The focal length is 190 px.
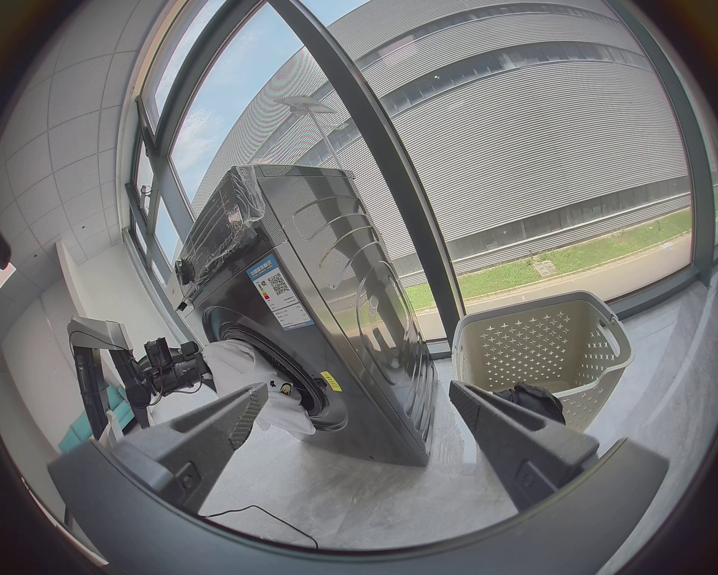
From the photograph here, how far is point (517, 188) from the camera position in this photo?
50.7 centimetres

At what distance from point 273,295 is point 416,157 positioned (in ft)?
2.144

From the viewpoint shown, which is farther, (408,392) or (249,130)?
(249,130)

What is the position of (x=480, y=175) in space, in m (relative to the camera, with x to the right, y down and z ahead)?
(0.421, -0.381, 0.541)

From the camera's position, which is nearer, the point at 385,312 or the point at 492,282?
the point at 385,312

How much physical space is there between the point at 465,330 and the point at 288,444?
0.932 metres

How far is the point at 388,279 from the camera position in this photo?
1.666 feet

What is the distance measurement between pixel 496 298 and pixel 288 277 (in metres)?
0.813

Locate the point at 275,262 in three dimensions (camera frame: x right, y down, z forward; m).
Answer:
(-0.112, -0.033, 0.251)

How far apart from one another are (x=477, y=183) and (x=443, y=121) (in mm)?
246

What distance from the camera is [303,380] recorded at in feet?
1.318

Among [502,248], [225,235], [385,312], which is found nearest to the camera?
[225,235]

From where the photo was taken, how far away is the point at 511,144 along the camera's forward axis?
17.56 inches

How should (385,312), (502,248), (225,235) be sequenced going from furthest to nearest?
(502,248)
(385,312)
(225,235)

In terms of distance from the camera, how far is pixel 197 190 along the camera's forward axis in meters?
1.056

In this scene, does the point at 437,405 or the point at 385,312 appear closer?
the point at 385,312

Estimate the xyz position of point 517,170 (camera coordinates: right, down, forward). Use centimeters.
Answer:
(54.1, -39.5, 47.8)

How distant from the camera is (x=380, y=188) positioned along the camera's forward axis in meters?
0.647

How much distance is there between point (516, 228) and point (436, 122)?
0.470 metres

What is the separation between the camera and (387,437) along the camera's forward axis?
0.419 metres

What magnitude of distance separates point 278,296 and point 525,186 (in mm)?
813

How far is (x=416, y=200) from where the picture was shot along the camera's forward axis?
1.677 ft

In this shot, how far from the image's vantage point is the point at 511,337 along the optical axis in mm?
486
